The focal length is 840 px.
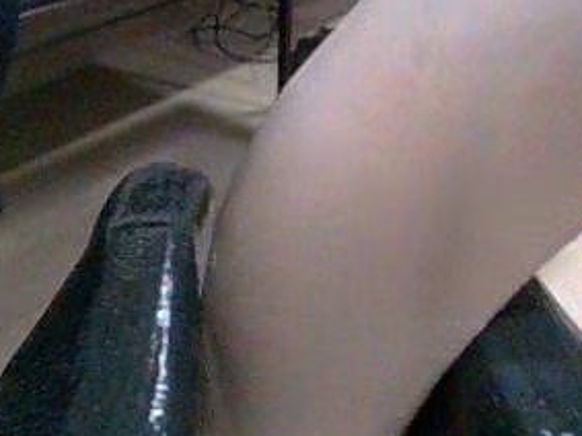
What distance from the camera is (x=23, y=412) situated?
2.39 inches

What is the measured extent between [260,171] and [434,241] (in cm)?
1.5

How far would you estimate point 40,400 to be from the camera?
0.061 metres

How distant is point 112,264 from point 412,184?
0.026 m

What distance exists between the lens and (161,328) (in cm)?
6.2

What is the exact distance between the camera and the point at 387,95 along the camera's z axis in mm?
59

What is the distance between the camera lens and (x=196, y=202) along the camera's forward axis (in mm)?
79

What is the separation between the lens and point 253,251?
0.066 metres

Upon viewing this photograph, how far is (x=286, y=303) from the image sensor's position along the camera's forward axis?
0.065 meters

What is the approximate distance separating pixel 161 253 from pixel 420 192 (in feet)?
0.075

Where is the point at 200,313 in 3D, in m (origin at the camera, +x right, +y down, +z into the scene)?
(-0.007, 0.007, 0.066)

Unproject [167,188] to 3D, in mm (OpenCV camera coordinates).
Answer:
(-12, -3, 79)

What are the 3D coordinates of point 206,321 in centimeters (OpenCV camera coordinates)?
(-0.7, 0.9, 7.2)

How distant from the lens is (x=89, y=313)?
2.52 inches

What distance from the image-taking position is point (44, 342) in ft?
0.211
